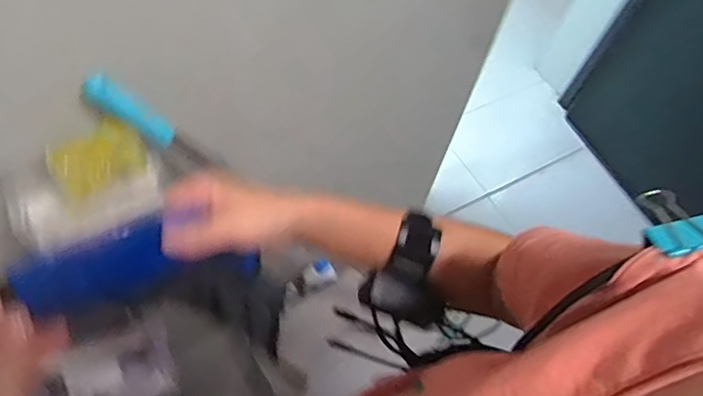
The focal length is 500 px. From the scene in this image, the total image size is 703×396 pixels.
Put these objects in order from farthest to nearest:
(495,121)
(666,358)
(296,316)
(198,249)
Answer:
1. (495,121)
2. (296,316)
3. (198,249)
4. (666,358)

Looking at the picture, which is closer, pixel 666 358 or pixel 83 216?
pixel 666 358

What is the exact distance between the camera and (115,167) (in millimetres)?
556

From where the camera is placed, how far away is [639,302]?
0.769 ft

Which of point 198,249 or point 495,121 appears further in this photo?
point 495,121

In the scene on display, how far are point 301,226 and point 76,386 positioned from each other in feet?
2.378

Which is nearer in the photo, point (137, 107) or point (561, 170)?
point (137, 107)

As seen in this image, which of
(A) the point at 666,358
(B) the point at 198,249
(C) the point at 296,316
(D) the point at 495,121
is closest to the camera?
(A) the point at 666,358

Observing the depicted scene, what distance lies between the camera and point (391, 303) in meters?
0.408

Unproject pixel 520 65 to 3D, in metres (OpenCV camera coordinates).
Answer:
(0.650, -0.516, 1.990)

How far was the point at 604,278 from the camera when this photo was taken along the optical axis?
25.8 centimetres

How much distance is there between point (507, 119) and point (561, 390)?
1.887 metres

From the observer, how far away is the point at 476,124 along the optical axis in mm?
2047

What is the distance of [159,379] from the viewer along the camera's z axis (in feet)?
3.147

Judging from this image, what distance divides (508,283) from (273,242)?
0.579 ft

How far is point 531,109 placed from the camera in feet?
6.472

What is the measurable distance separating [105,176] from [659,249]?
1.718 ft

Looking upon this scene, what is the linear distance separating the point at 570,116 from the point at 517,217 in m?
0.439

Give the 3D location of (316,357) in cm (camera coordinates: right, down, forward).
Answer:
(-8.5, 38.0, 121.0)

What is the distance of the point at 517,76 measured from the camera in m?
2.015

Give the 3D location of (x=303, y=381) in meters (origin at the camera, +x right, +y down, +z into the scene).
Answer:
(-0.118, 0.439, 1.215)

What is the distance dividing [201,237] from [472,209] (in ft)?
4.747

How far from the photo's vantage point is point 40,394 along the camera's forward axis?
0.851 m
